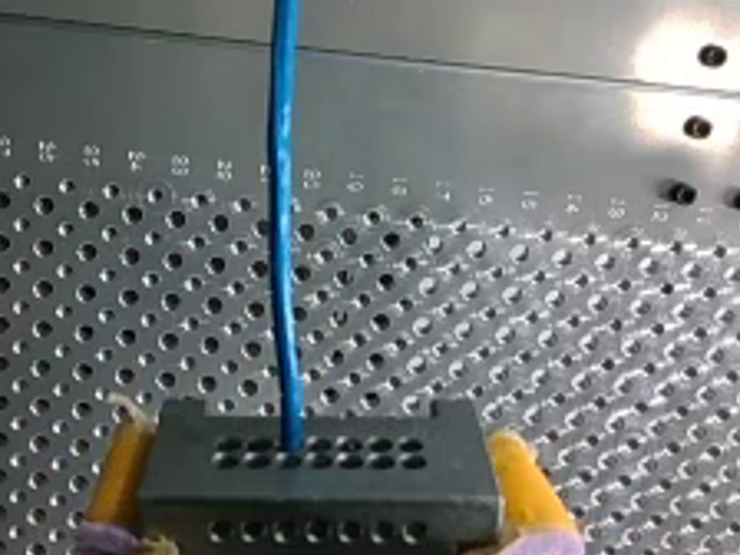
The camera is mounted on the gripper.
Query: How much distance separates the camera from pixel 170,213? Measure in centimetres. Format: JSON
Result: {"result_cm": 45.2}
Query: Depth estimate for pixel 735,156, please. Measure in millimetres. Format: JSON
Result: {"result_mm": 459}
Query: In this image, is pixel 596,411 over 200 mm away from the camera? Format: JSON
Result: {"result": true}
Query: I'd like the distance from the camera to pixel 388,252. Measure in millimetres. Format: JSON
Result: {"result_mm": 462}
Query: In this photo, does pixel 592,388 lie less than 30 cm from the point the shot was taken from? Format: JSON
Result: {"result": false}
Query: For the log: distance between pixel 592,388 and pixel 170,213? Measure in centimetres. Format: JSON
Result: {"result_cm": 21.8}
